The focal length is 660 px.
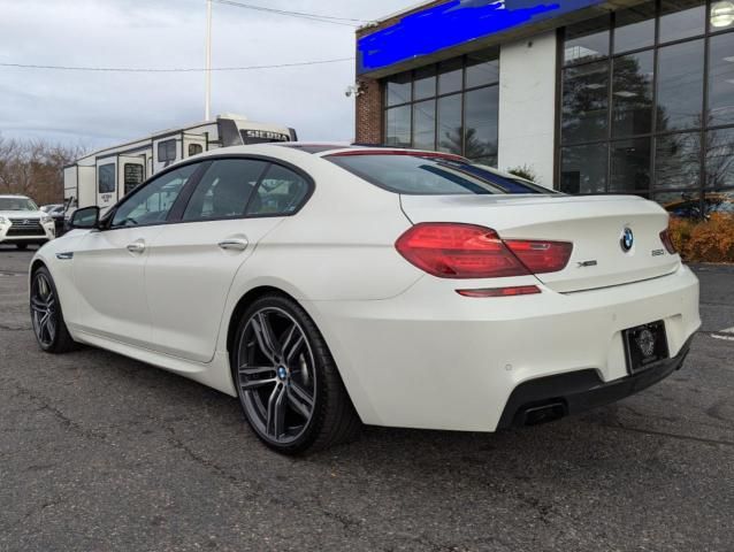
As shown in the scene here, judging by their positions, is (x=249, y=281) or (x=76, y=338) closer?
(x=249, y=281)

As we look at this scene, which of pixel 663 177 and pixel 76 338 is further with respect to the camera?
pixel 663 177

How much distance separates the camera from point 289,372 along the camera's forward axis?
2891 millimetres

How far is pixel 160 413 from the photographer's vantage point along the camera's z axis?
11.6 ft

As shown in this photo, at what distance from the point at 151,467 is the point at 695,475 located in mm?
2277

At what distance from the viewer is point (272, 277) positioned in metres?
2.84

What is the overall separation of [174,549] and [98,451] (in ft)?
3.36

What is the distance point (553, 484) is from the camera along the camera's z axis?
263 cm

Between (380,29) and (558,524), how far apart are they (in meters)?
18.2

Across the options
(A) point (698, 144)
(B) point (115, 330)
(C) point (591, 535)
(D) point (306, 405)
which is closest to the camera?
(C) point (591, 535)

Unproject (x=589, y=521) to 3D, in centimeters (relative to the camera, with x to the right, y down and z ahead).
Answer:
(79, 87, 232)

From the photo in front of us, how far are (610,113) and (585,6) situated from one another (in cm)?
237

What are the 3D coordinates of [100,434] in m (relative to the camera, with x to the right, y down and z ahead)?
(-1.30, 0.78, 3.22)

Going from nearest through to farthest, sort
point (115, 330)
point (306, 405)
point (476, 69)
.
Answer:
point (306, 405)
point (115, 330)
point (476, 69)

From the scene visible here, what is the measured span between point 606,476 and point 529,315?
90cm

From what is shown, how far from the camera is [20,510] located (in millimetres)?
2428

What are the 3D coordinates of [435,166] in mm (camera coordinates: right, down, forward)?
(355, -570, 3414)

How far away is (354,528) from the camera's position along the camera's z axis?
90.0 inches

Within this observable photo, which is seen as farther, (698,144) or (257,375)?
(698,144)

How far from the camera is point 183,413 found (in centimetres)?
354

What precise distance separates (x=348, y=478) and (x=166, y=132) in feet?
44.2

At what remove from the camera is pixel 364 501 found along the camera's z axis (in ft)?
8.14

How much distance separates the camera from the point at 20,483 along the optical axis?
2662mm
